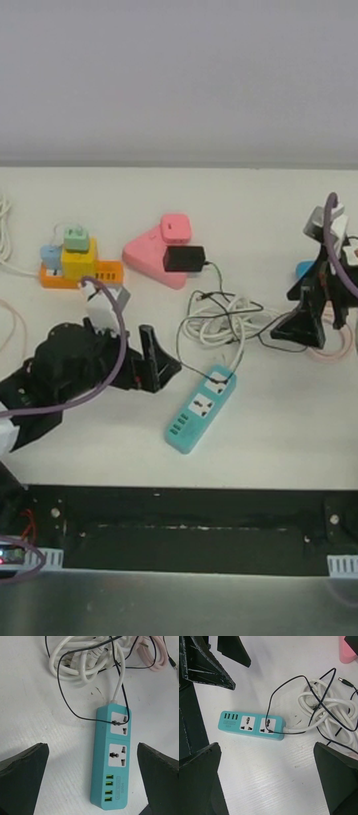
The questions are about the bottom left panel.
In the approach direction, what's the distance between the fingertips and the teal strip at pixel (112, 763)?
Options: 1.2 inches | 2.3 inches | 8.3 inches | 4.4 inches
1.2 inches
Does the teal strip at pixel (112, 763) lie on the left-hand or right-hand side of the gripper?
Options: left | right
right
